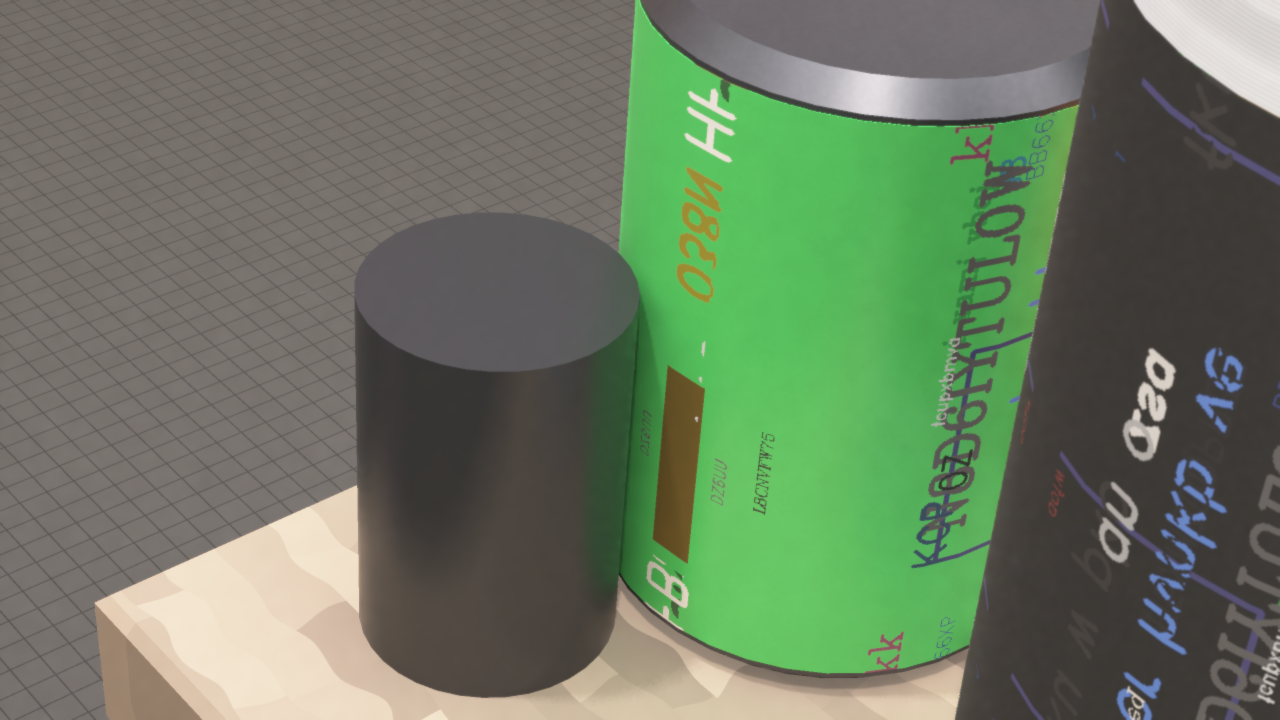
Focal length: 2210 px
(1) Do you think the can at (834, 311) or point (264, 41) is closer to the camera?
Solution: The can at (834, 311)
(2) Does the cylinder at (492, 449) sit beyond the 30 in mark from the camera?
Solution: No
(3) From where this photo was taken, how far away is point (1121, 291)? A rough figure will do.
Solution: 9 in
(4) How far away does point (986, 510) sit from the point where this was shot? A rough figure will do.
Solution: 13 in
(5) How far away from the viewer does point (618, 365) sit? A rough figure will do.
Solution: 13 in
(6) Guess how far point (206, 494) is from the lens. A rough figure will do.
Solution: 66 in
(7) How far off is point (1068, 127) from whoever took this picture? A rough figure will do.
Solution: 12 in
